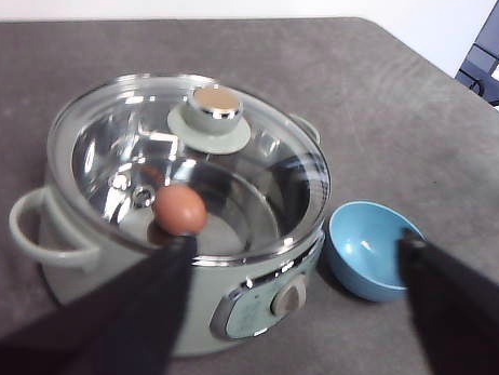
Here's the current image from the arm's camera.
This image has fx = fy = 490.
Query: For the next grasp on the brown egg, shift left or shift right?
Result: Left.
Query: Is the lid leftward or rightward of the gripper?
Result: Left.
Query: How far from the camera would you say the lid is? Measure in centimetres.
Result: About 39.2cm.
